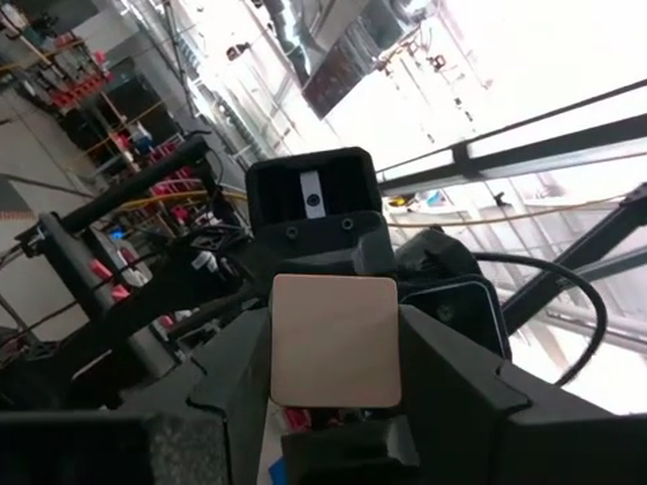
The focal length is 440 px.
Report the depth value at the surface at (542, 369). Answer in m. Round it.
3.90
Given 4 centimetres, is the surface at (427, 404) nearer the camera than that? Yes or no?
No.
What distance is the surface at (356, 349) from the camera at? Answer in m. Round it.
0.10
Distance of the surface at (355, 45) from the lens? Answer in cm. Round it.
299
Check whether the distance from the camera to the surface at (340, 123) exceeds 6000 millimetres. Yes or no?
No.
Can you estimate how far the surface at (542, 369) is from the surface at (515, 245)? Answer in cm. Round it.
122
